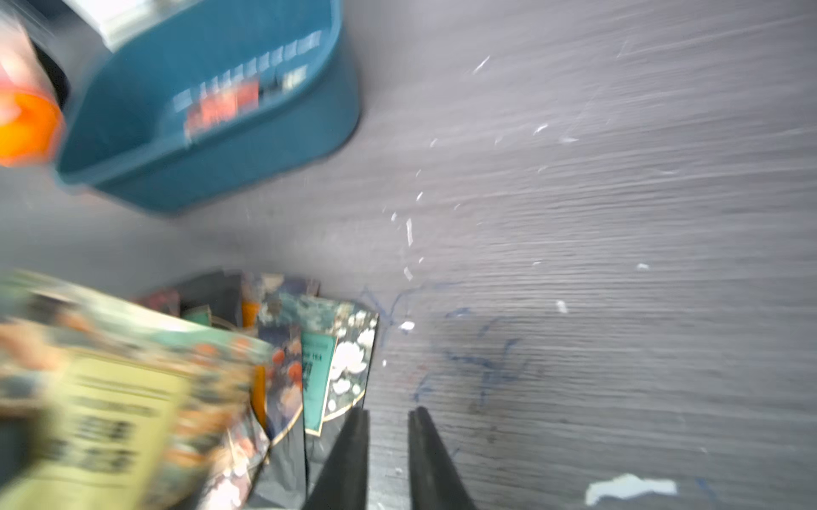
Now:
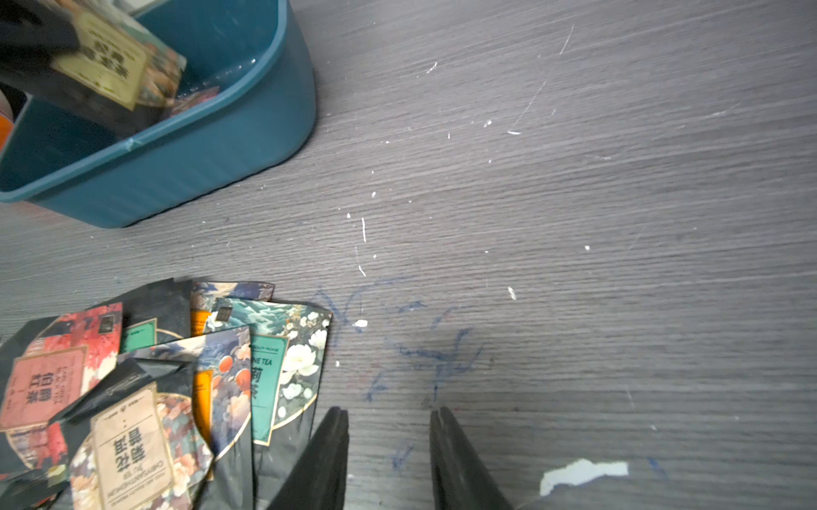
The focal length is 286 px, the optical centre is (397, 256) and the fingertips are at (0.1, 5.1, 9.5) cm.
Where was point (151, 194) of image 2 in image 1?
[200, 187]
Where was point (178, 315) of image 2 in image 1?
[230, 306]
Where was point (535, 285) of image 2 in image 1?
[587, 301]
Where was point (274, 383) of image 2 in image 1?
[324, 378]
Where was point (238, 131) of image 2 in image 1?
[288, 130]
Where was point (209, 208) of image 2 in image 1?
[253, 201]
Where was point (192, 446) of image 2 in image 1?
[250, 431]
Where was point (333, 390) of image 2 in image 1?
[380, 388]
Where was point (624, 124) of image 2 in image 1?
[688, 137]
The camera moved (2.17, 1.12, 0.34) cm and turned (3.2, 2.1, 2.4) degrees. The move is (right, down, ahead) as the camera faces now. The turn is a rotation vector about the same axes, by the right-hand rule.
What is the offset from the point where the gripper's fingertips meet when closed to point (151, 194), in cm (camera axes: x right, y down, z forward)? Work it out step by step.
In image 1: (200, 187)
Lens distortion: small
Corrected for the turn = (200, 187) rotated by (-3.2, -2.1, -2.4) degrees = (184, 211)
Disparity in x = 184 − 151 = 33 px
Pixels from centre = 184 − 397 = -213 px
Depth = (focal length × move right − pixels from centre × move ahead) / disparity = (286 × 2.17 − (-213) × 0.34) / 33 = (620.62 − (-72.42)) / 33 = 693.04 / 33 = 21.0 cm
Right of the camera ≈ -18.0 cm
Down from the camera ≈ -4.3 cm
Offset = (right, down, depth) − fingertips = (-18.0, -4.3, 21.0) − (0.1, 5.1, 9.5) = (-18.1, -9.4, 11.5) cm
Is that point where the fingertips would close? no
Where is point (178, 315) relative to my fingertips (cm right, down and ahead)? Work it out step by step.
In image 1: (230, 306)
Lens distortion: small
Corrected for the turn = (230, 306) rotated by (-3.2, -2.1, -2.4) degrees = (216, 331)
Disparity in x = 216 − 178 = 38 px
Pixels from centre = 216 − 397 = -181 px
Depth = (focal length × move right − pixels from centre × move ahead) / disparity = (286 × 2.17 − (-181) × 0.34) / 38 = (620.62 − (-61.54)) / 38 = 682.16 / 38 = 18.0 cm
Right of the camera ≈ -13.8 cm
Down from the camera ≈ 3.4 cm
Offset = (right, down, depth) − fingertips = (-13.8, 3.4, 18.0) − (0.1, 5.1, 9.5) = (-13.9, -1.7, 8.5) cm
Is that point where the fingertips would close? no
